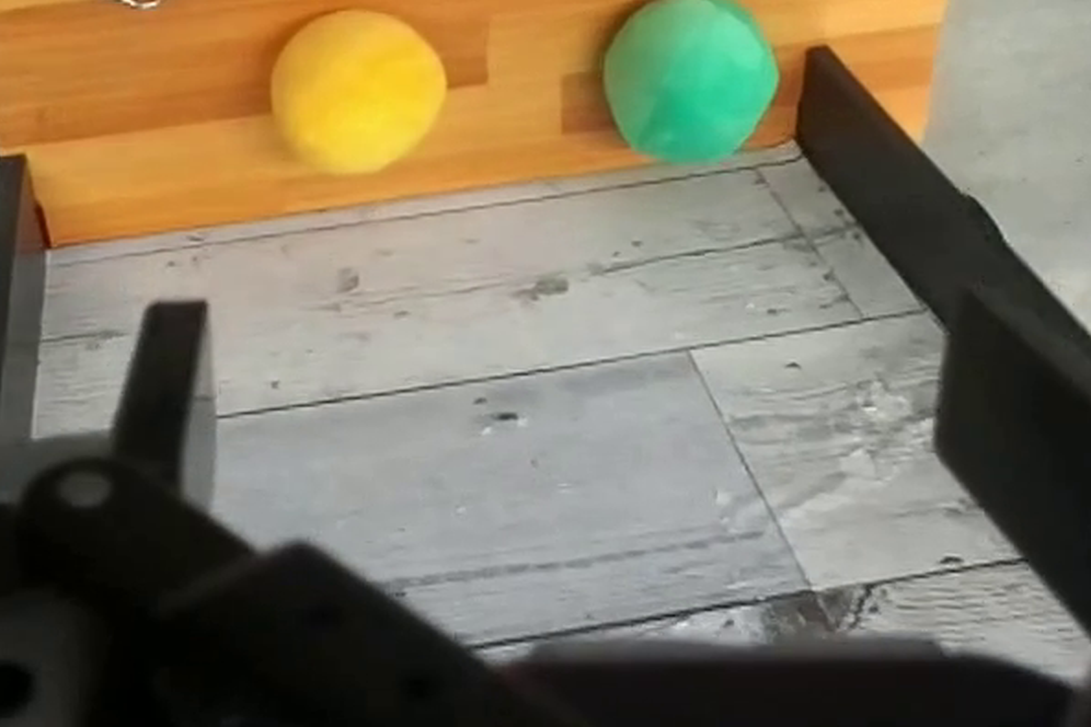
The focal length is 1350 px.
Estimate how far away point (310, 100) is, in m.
0.52
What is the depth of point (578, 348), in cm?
46.4
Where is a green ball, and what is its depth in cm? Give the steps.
Position in the image: (689, 61)
Opposite edges: (609, 105), (771, 51)
Size in the image = √((771 − 609)² + (105 − 51)²) = 171 px
True size ≈ 6.3 cm
Distance = focal length × true size / size in the image = 1350 × 6.3 / 171 = 49.7 cm
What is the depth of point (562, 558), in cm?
38.3
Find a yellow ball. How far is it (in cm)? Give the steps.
Position in the image: (361, 80)
Opposite edges: (294, 152), (415, 31)
Size in the image = √((415 − 294)² + (152 − 31)²) = 171 px
True size ≈ 6.7 cm
Distance = focal length × true size / size in the image = 1350 × 6.7 / 171 = 52.9 cm
